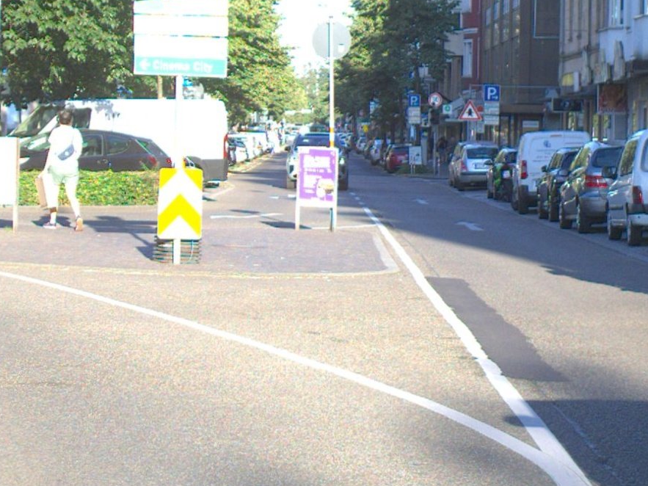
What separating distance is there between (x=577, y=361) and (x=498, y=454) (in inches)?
220

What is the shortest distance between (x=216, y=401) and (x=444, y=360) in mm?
3249

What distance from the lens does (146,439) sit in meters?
12.5

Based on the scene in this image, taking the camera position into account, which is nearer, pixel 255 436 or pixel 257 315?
pixel 255 436

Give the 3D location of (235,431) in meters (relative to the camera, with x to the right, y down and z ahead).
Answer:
(-0.46, 0.96, 12.98)

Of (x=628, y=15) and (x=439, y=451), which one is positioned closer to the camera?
(x=439, y=451)

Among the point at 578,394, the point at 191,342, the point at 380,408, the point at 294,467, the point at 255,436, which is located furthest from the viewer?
the point at 191,342

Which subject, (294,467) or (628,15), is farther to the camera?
(628,15)

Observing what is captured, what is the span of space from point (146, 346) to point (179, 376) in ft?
6.94

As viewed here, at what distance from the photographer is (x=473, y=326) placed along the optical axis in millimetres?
20411

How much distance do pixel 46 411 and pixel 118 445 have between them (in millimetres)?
1536

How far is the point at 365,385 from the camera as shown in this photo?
15408mm

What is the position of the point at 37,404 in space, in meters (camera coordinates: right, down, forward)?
(-1.59, 0.89, 14.00)

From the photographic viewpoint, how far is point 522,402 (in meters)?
14.7

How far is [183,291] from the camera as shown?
2358cm

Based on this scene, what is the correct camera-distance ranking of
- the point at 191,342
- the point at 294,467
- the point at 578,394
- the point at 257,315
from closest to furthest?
the point at 294,467 → the point at 578,394 → the point at 191,342 → the point at 257,315

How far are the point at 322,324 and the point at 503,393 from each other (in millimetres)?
4995

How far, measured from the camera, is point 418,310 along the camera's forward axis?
2191cm

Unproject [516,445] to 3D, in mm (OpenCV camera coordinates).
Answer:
(952, 998, 12560)

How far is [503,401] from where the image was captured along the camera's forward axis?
14709 millimetres

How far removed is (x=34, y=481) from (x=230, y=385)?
4354 mm

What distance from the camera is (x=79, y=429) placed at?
1289 cm

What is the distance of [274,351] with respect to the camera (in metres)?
17.6
